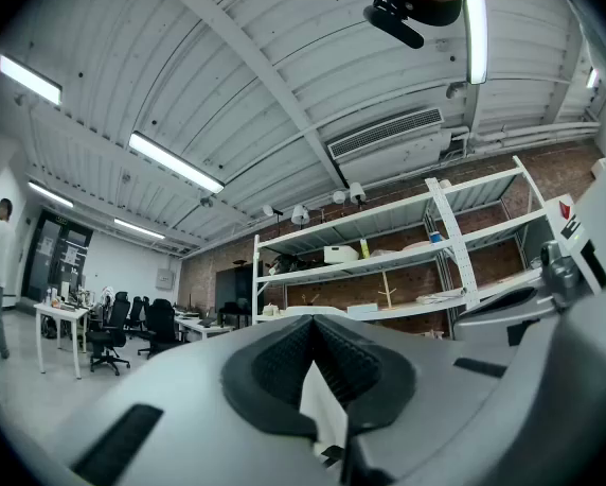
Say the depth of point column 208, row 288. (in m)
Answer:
approx. 3.42 m
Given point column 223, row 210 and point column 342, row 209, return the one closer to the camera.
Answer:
point column 342, row 209
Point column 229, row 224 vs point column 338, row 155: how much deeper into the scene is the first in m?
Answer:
approx. 1.91 m
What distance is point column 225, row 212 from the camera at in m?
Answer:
approx. 2.73 m
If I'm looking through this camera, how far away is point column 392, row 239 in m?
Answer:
approx. 1.71 m
